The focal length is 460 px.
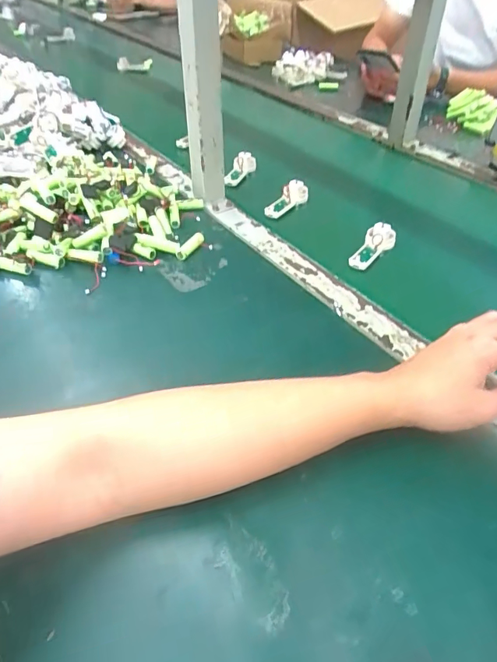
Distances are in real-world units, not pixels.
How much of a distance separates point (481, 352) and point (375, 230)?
29.4 centimetres

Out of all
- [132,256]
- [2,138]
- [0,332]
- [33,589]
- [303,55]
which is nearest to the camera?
[33,589]

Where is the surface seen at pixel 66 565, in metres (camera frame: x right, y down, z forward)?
(-0.122, 0.157, 0.311)

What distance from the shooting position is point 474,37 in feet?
4.614

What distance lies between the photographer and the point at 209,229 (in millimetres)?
643

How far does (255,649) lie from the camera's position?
291 mm

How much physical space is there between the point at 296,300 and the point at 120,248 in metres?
0.232

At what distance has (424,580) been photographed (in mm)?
320

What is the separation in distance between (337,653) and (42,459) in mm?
221

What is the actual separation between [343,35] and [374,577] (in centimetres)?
208.1

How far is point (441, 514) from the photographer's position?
351mm

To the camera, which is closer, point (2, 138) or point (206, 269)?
point (206, 269)

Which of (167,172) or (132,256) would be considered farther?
(167,172)

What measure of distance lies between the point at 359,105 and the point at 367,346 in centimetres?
97.0

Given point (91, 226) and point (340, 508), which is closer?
point (340, 508)

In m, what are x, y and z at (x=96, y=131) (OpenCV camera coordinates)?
(-0.279, -0.368, 0.855)

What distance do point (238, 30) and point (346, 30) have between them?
2.010 feet

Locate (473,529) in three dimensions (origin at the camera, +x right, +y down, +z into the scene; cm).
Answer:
(16.7, 14.7, 34.5)

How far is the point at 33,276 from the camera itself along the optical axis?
0.571m

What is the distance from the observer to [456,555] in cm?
33.2

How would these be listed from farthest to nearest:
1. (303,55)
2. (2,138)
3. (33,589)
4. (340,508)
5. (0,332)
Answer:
1. (303,55)
2. (2,138)
3. (0,332)
4. (340,508)
5. (33,589)

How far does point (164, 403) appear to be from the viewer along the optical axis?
0.350 m

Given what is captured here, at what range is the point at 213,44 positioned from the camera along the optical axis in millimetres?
556
